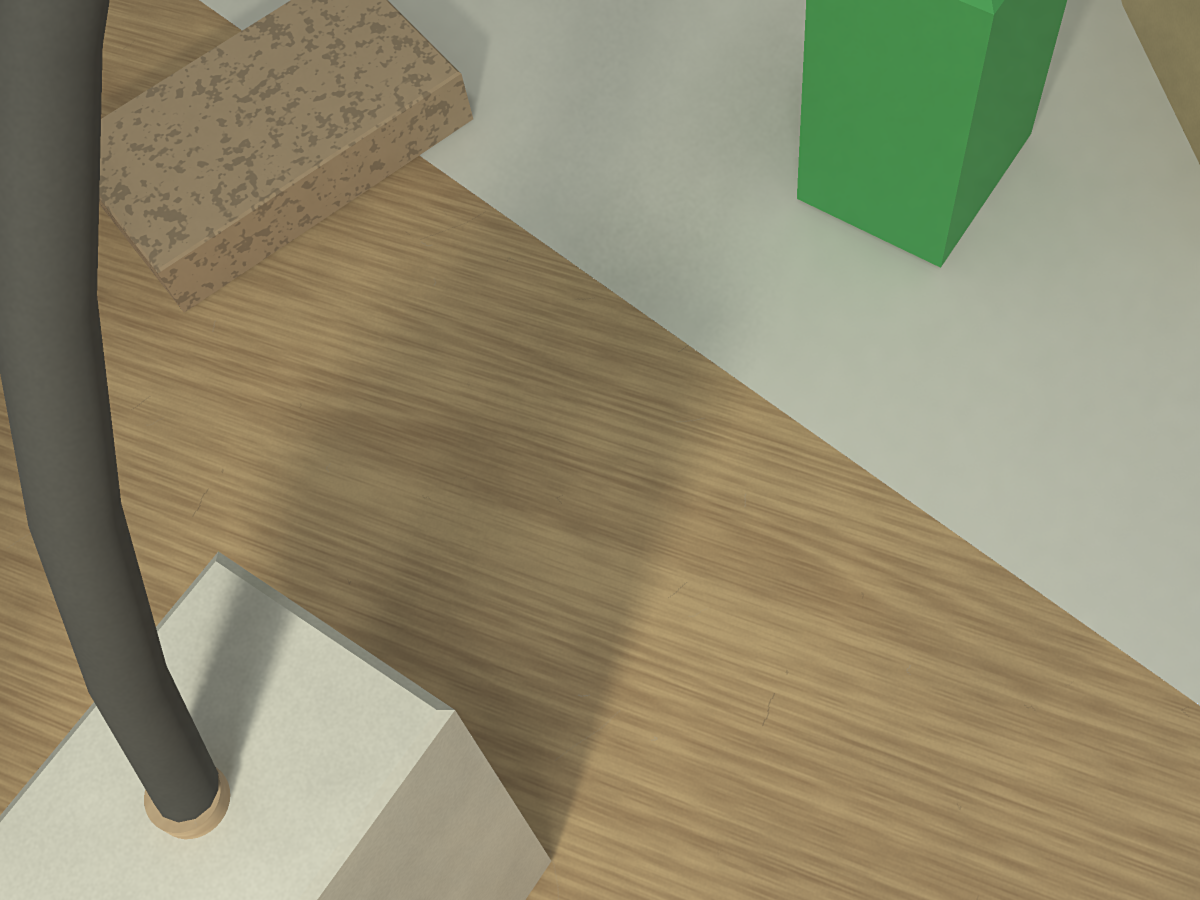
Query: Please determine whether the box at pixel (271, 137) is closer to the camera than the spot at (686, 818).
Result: no
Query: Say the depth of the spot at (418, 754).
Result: 24.6cm
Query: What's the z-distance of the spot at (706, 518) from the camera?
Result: 41.2cm
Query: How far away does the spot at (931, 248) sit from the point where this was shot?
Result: 43.4cm
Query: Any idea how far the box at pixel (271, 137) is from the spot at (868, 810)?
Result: 27.2cm
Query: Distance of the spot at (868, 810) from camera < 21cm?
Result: no
